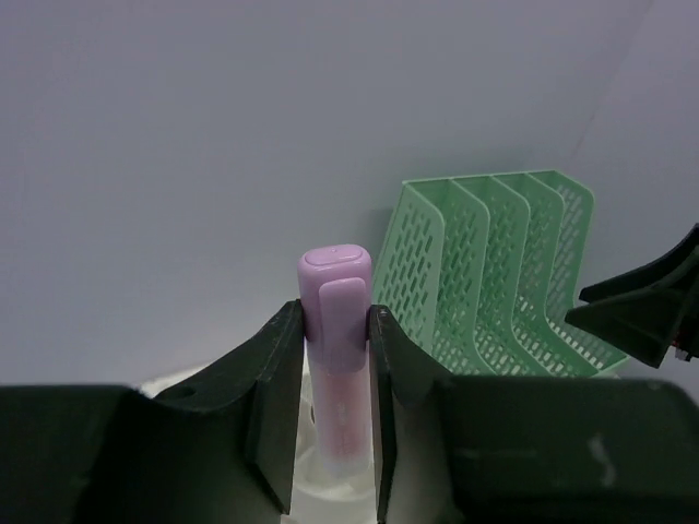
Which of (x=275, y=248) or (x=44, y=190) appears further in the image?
(x=275, y=248)

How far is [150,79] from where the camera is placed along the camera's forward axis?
0.344 metres

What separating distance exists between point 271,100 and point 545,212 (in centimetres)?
43.6

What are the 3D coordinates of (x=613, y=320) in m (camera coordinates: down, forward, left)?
(0.046, 0.364, -0.225)

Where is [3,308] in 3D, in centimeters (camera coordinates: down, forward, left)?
(3.8, 39.0, 32.3)

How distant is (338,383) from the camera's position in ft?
0.499

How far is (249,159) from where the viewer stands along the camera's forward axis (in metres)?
0.435

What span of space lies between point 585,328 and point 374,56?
0.338 metres

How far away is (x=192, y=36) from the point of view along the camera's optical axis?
343mm

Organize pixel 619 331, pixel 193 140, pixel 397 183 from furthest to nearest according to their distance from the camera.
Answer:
pixel 397 183 → pixel 193 140 → pixel 619 331

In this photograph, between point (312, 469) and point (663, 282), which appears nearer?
point (663, 282)

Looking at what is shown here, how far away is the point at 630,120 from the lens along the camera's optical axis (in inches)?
27.16

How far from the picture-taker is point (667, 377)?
27.63 inches

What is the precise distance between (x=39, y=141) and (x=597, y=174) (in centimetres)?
79.9

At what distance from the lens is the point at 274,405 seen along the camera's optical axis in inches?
3.53

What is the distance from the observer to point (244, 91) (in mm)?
390

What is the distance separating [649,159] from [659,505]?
0.815 m

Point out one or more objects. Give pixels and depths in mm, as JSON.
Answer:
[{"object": "lilac highlighter", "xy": [333, 328], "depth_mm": 138}]
